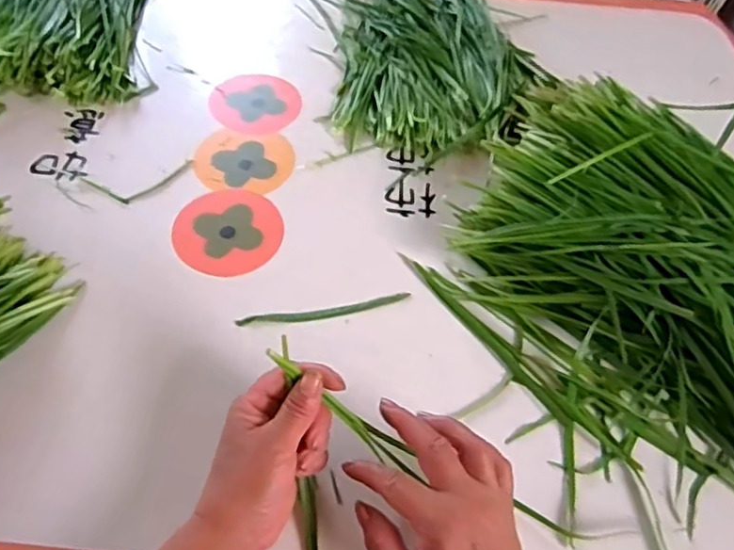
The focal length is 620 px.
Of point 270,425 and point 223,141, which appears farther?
point 223,141

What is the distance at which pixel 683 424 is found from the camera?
45.7cm

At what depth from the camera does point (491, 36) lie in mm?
737

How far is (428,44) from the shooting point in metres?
0.713

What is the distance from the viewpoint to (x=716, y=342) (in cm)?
45.0

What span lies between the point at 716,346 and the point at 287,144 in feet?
1.330

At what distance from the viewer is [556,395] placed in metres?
0.471

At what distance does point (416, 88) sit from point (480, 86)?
66 mm

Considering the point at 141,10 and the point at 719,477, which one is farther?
the point at 141,10

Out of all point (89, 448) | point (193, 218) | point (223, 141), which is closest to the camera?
point (89, 448)

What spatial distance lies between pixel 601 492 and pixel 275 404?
23.4 centimetres

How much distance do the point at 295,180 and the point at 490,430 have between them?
28.9cm

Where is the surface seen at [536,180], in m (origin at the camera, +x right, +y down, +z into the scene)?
(0.138, -0.076, 0.525)

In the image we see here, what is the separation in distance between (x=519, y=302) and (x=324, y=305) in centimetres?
15.7

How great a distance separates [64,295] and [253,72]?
34.4cm

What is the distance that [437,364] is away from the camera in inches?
19.13

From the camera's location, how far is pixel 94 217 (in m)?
0.532

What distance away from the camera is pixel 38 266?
0.462m

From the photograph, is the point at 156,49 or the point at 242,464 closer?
the point at 242,464

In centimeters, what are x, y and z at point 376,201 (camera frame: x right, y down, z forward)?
(0.8, -6.7, 58.2)

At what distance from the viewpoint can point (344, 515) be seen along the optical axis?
402 millimetres

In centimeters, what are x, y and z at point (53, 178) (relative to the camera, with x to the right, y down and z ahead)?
(-28.7, -8.8, 55.5)

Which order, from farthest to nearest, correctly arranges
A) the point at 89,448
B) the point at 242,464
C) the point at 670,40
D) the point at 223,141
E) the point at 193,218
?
1. the point at 670,40
2. the point at 223,141
3. the point at 193,218
4. the point at 89,448
5. the point at 242,464
